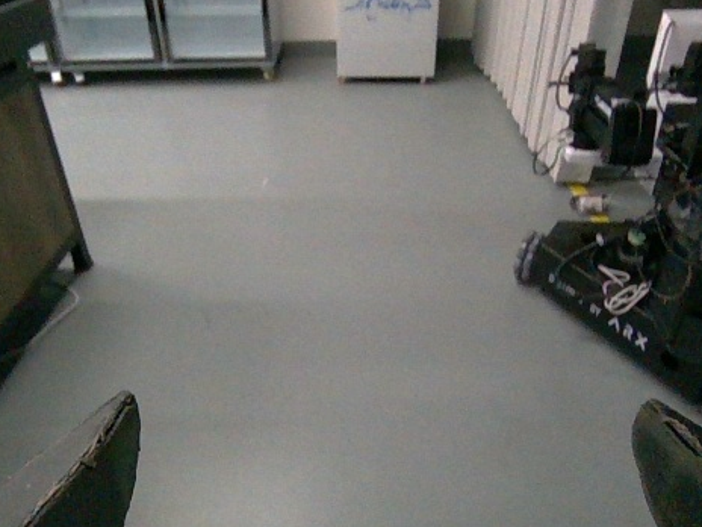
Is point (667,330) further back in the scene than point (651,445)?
Yes
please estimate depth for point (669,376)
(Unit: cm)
122 cm
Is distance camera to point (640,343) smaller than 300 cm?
Yes
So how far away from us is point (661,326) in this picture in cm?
117 cm
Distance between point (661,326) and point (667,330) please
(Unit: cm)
4 cm
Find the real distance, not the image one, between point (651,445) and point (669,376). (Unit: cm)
129 cm
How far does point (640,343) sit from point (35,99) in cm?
149 cm
